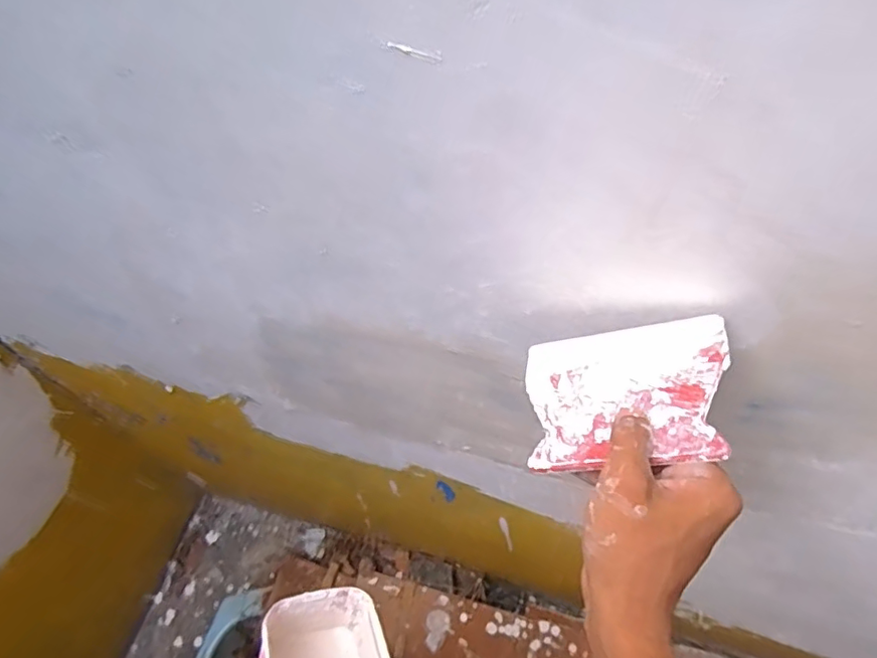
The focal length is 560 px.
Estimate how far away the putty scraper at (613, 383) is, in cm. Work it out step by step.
Edges: (525, 366), (730, 364)
Real size: about 12.5 cm
Size in the image = sqrt((730 - 525)^2 + (366 - 364)^2) = 205 px
Distance from the camera = focal length * real size / size in the image = 560 * 12.5 / 205 = 34.1 cm
